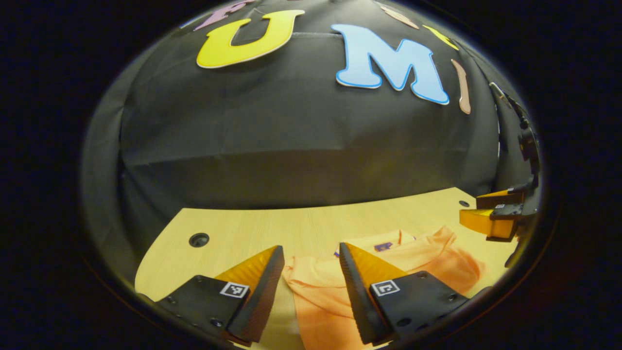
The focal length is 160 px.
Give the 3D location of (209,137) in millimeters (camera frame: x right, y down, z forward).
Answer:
(-251, -116, 313)

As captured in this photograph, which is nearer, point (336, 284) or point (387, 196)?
point (336, 284)

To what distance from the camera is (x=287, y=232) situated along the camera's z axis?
0.330 meters

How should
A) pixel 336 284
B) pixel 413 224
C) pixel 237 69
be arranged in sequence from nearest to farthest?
pixel 336 284, pixel 237 69, pixel 413 224

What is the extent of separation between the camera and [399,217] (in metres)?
0.365

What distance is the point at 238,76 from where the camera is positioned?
26.9 cm

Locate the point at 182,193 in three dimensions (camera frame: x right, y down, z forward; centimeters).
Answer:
(-40.4, 5.3, 36.2)

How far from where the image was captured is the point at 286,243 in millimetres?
295

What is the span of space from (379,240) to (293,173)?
266mm

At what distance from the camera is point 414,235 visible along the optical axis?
11.52 inches

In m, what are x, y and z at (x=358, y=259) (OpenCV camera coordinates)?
(0.038, 0.074, 0.106)

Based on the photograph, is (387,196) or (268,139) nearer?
(268,139)

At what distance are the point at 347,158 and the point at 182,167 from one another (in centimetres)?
45.9

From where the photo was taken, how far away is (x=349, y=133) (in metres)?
0.343

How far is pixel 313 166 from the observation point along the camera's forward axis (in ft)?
1.194

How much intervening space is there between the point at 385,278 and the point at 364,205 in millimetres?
369

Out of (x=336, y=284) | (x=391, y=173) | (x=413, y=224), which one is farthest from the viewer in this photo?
(x=391, y=173)

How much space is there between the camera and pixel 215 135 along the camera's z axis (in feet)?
1.028

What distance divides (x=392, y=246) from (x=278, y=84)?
474 millimetres

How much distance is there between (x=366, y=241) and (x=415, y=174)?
0.295 m

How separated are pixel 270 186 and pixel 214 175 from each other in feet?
0.521

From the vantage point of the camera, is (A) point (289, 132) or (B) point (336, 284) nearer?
(B) point (336, 284)

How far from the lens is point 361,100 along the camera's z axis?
1.044 feet
